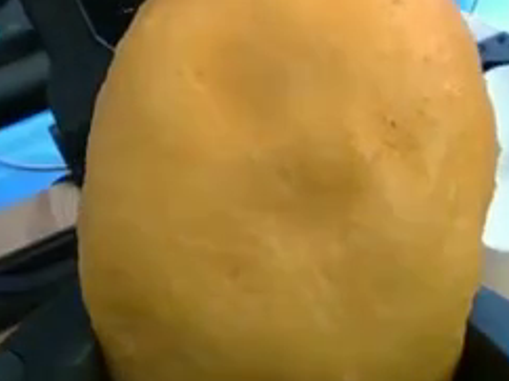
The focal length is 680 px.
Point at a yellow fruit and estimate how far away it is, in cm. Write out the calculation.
Position in the image: (295, 144)
Opposite edges: (86, 158), (483, 222)
Size in the image = √((483 − 86)² + (222 − 158)²) = 402 px
Real size ≈ 4.6 cm
Distance = focal length × real size / size in the image = 680 × 4.6 / 402 = 7.8 cm
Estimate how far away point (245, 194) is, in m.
0.072
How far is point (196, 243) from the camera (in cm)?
7.3
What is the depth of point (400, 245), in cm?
7.2
